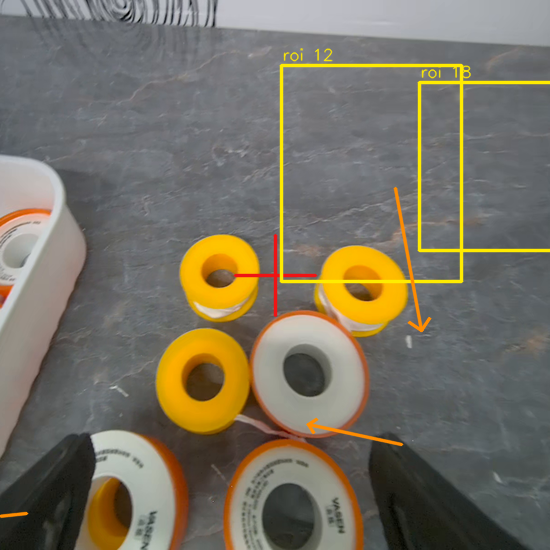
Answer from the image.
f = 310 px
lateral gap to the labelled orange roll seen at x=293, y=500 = Right 3.6 centimetres
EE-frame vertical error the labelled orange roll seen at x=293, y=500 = Down 10.5 centimetres
